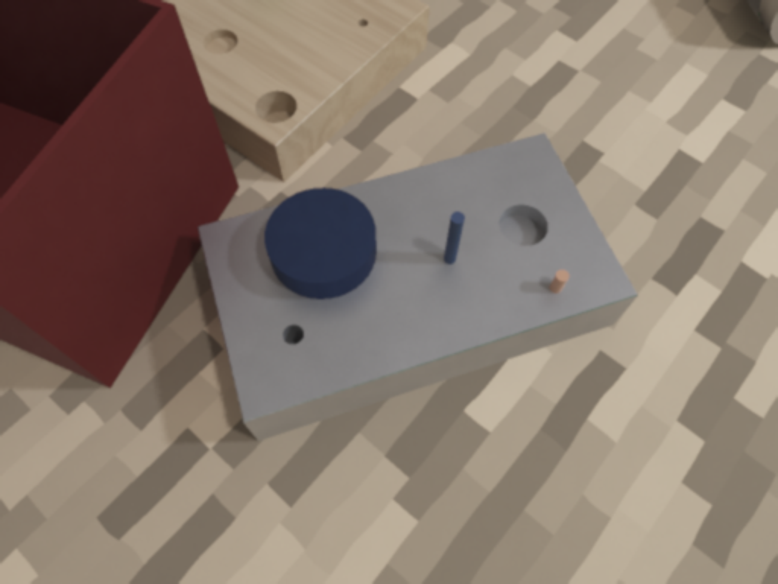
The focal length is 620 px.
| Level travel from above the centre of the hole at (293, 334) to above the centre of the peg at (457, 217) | 3 in |
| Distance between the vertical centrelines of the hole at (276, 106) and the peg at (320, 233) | 4 in |
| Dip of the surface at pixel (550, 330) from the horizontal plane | 89 deg |
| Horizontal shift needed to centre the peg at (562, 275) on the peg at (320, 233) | 4 in |
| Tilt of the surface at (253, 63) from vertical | 90 deg |
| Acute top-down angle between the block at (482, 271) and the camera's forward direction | 71 deg |
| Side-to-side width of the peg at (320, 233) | 2 in |
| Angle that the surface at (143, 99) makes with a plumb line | 0 deg |
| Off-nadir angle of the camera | 26 deg |
